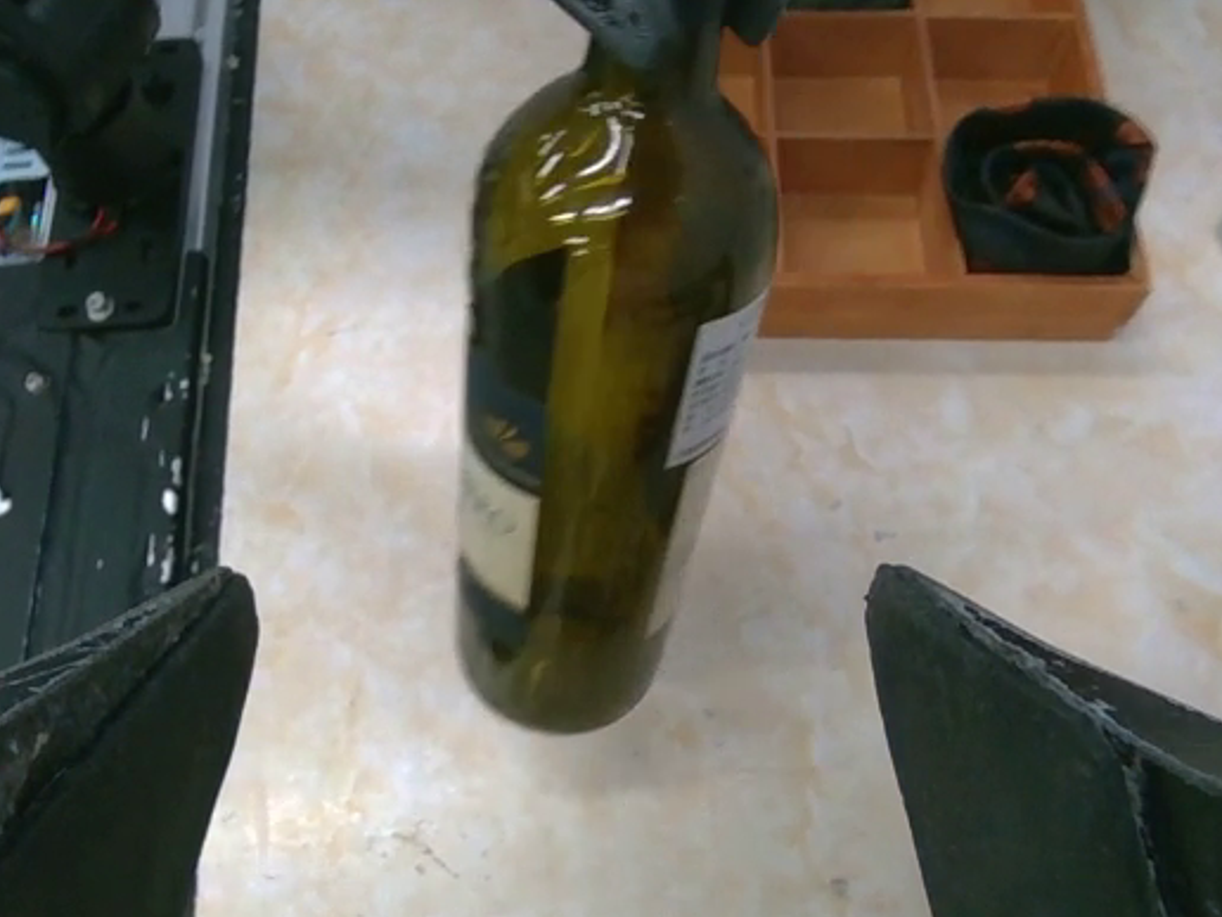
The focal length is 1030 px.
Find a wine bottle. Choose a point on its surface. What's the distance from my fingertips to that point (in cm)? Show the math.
Where the fingertips would meet: pixel (560, 592), depth ~ 14.9 cm
Wine bottle: pixel (626, 183), depth ~ 21.9 cm
Forward = object depth - fingertip depth = 21.9 - 14.9 = 7.0 cm
Right of the fingertips ~ 1.2 cm
Down from the fingertips ~ -7.7 cm
Straight-line distance = sqrt(forward**2 + right**2 + down**2) = sqrt(7.0**2 + 1.2**2 + (-7.7)**2) = 10.5 cm
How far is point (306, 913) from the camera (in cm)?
41.6
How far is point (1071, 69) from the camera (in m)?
0.543
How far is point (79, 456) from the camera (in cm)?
50.1
